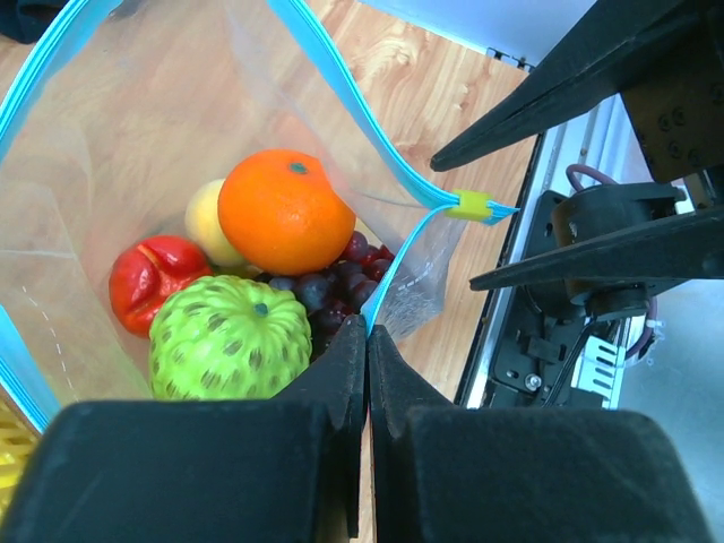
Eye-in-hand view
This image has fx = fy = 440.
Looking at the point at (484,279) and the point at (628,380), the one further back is the point at (628,380).
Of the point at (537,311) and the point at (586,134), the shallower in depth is the point at (537,311).
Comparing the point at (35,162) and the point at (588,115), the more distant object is the point at (588,115).
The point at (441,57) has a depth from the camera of 48.4 cm.
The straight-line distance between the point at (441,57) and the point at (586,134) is 18.0 cm.
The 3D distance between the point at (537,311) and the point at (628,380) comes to 10.7 cm.
